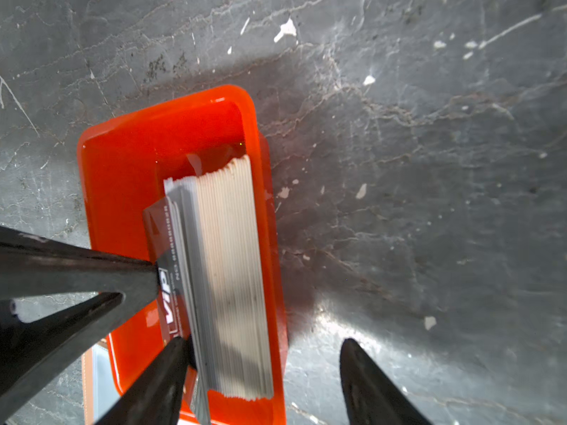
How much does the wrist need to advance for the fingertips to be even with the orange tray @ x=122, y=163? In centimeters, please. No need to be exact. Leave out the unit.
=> 7
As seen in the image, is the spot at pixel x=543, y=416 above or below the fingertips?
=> below
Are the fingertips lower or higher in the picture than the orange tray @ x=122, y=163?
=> lower
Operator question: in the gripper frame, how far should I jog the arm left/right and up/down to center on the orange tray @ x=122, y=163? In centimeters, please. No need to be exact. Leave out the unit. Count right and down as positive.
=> [-8, -5]
